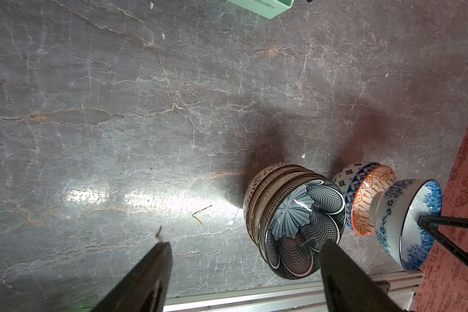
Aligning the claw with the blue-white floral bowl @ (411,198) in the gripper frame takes 20.0 centimetres to the right and 8.1 centimetres down.
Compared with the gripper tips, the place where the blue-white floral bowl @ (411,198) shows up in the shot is higher.
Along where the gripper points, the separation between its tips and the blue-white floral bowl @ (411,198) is 12.0 centimetres.
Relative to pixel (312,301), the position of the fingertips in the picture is higher.
